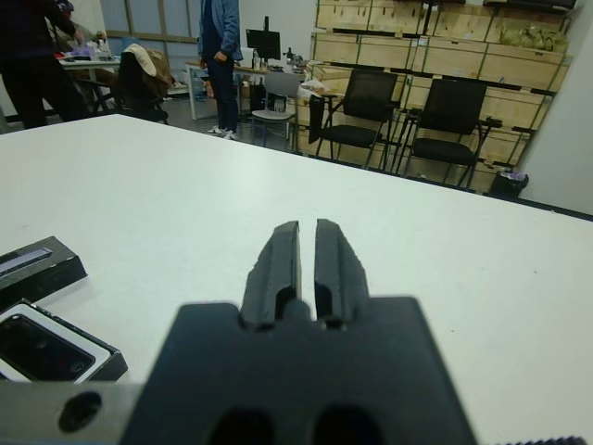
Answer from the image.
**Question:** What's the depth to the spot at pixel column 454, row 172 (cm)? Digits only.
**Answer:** 237

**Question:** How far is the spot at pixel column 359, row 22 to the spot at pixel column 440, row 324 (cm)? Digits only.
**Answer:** 281

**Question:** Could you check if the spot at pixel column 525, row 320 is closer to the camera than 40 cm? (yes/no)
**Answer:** Yes.

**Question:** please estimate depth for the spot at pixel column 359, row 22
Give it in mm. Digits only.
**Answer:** 2301

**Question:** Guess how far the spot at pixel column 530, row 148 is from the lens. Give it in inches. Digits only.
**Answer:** 83

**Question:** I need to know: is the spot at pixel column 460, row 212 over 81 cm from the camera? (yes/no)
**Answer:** No.

